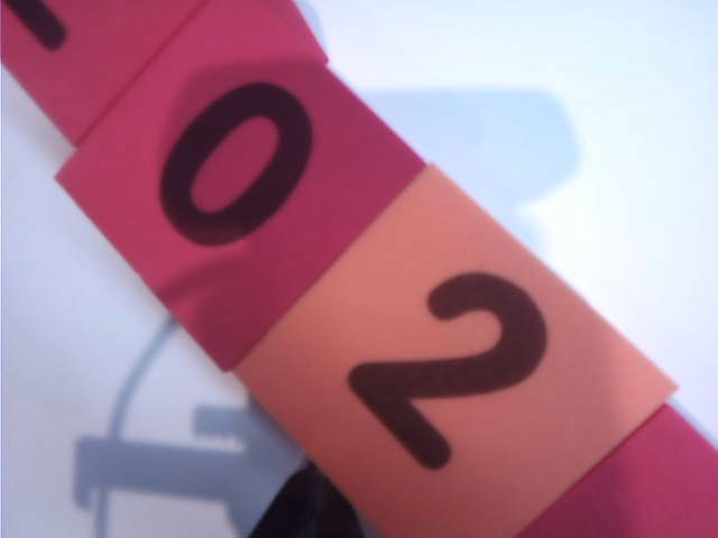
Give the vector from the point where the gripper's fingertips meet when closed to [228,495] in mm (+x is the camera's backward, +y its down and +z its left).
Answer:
(-45, 26, 29)

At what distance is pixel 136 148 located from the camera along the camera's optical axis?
91 mm

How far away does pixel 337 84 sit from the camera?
8.5 cm

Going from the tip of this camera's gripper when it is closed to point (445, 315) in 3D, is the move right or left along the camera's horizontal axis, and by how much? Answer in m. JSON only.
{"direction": "right", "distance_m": 0.022}

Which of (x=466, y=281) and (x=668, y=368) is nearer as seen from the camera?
(x=466, y=281)

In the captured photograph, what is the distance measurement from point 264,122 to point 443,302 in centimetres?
4.2

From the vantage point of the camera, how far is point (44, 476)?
15.1 centimetres

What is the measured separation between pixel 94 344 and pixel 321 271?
0.099m

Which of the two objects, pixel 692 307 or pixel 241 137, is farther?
pixel 692 307

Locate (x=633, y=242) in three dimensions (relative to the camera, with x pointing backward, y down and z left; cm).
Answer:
(-12.3, -0.6, -6.4)

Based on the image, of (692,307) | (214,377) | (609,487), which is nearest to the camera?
(609,487)

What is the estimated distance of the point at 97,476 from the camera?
0.486 feet

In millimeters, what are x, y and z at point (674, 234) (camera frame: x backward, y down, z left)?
(-121, -8, -73)

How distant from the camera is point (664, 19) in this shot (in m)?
0.123

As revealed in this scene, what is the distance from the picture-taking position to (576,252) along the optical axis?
12.5 centimetres

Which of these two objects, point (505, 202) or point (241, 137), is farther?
point (505, 202)

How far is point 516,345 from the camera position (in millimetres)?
77

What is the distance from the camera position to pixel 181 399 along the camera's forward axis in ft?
0.472

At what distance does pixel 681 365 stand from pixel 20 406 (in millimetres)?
182

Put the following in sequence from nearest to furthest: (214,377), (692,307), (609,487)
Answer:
1. (609,487)
2. (692,307)
3. (214,377)

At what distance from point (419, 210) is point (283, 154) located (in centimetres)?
2.5

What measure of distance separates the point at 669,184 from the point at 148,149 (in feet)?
0.377

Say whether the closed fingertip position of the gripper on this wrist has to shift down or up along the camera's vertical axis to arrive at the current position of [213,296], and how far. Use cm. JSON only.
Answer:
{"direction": "up", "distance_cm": 3.2}

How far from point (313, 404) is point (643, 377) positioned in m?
0.050

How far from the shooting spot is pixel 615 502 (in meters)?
0.075

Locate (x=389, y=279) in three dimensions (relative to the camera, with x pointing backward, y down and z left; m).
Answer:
(-0.082, 0.002, -0.004)

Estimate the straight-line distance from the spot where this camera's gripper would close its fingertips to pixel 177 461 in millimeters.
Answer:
67
